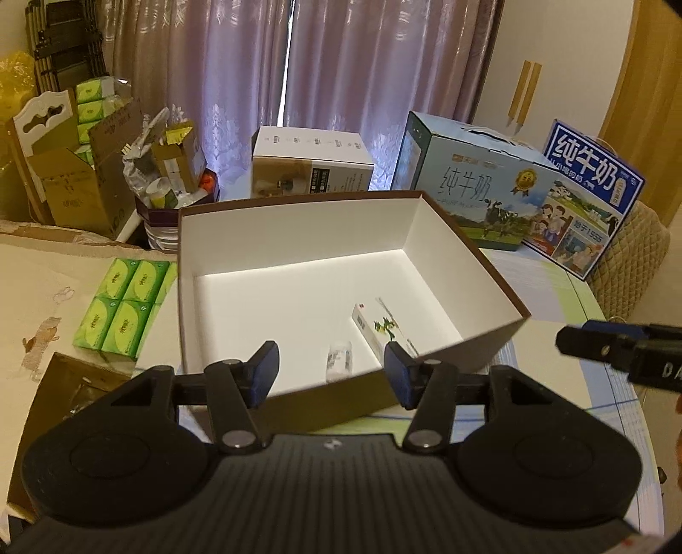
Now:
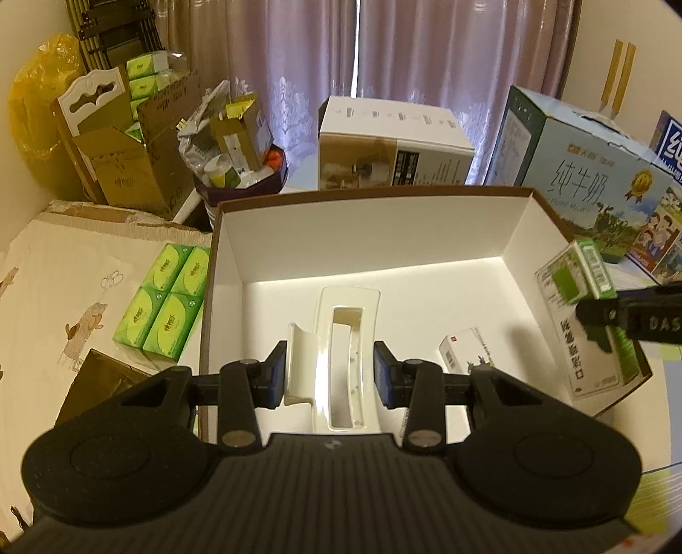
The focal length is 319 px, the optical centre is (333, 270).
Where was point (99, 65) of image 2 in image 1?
[49, 86]
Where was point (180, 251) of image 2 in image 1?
[128, 264]
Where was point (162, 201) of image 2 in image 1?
[106, 221]
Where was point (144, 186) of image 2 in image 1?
[90, 207]
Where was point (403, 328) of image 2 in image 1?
[322, 303]
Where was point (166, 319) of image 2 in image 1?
[121, 323]
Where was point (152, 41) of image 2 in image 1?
[97, 65]
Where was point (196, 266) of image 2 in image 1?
[144, 276]
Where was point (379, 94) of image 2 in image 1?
[304, 119]
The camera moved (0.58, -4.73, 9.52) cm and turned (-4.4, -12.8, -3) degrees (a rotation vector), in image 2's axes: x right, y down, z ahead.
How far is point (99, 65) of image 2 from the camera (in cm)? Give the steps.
In image 1: (49, 86)
Lens distortion: too large to triangulate
Depth by eye ≈ 86.4 cm
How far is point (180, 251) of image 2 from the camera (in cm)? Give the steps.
In image 1: (128, 264)
Lens distortion: too large to triangulate
Depth by eye ≈ 64.0 cm
